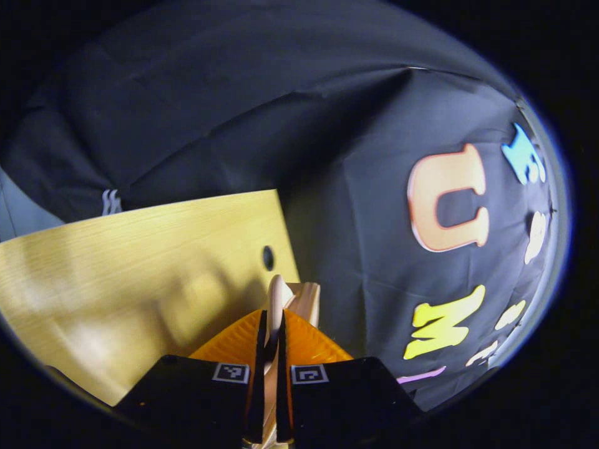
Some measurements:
distance from point (422, 282) to the light wooden table @ (131, 262) ... 54 centimeters.
depth at point (129, 218) ... 9 centimeters.
distance from camera to point (384, 289) ... 43 centimeters.
distance camera to the light wooden table @ (131, 262) ... 9 centimeters.
